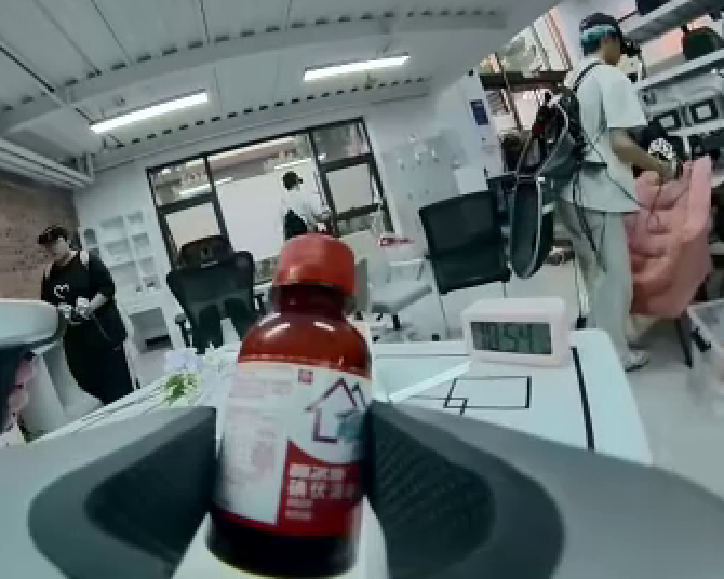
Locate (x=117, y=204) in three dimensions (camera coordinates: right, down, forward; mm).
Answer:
(-3239, -1096, 3500)

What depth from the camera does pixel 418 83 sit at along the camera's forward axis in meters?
4.45

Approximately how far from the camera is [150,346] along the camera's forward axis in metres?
3.94

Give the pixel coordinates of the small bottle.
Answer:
(297, 409)

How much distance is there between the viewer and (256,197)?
4.09 m

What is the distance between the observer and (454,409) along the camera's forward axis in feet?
1.23

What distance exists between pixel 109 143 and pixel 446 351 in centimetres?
472.7

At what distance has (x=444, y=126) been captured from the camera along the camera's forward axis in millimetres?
4648

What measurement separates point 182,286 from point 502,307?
1.68 m

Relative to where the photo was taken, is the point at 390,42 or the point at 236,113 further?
the point at 236,113

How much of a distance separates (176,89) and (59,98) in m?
1.22

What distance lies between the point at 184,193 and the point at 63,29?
2.64m

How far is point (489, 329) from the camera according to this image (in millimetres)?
441

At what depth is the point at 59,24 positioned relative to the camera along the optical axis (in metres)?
1.15

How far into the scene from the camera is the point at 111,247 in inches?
137.79

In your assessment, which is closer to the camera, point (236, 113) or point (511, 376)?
point (511, 376)

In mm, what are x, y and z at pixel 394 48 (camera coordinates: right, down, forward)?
(493, -2770, 3270)

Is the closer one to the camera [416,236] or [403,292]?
[403,292]
